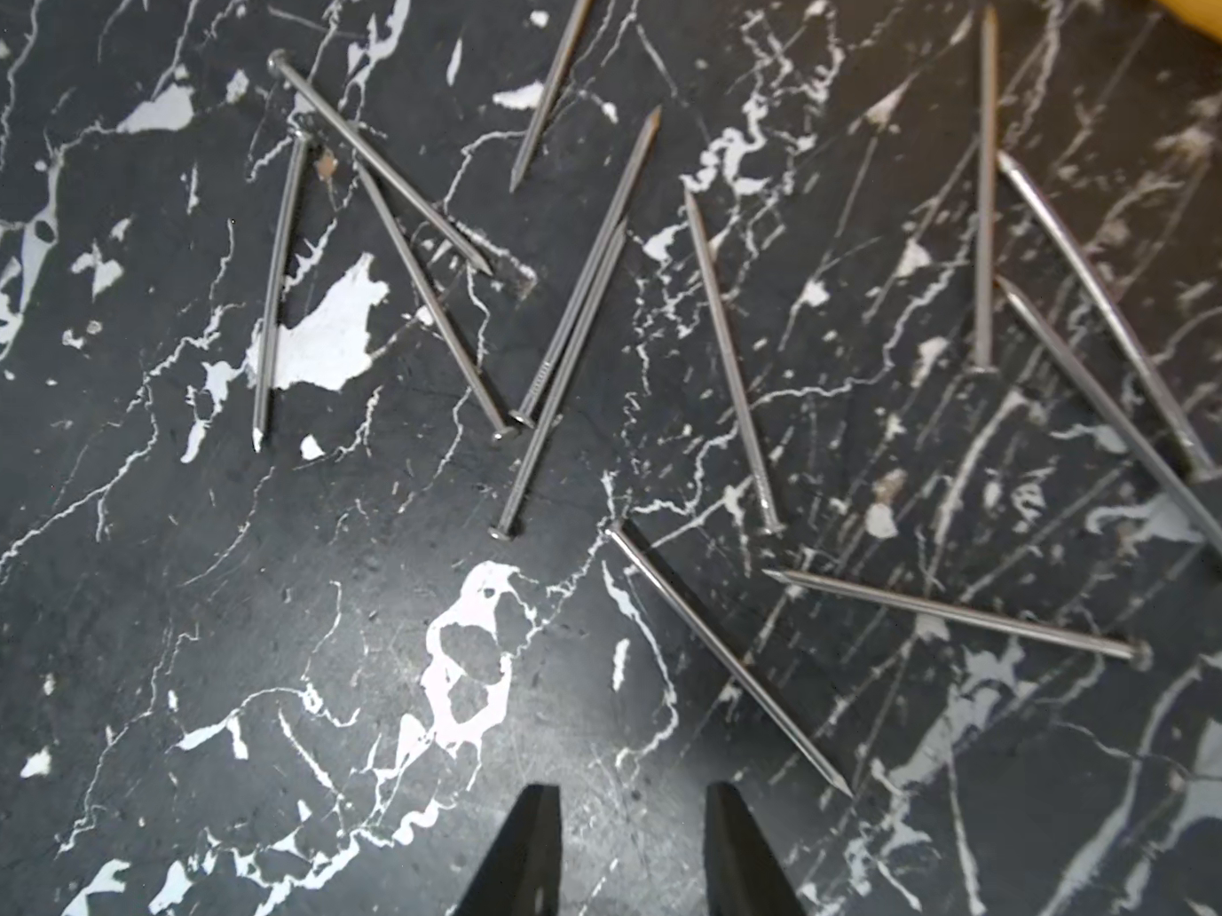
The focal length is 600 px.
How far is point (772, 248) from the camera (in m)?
0.136
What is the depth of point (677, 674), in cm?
13.5
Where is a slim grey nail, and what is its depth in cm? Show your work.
Pixel: (753, 685)
Endpoints: (612, 526), (847, 795)
Apparent span = sqrt((847 - 612)^2 + (795 - 526)^2) = 357 px
True span ≈ 7.4 cm
Distance from the camera = focal length * true span / apparent span = 600 * 7.4 / 357 = 12.4 cm
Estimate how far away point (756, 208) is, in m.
0.137
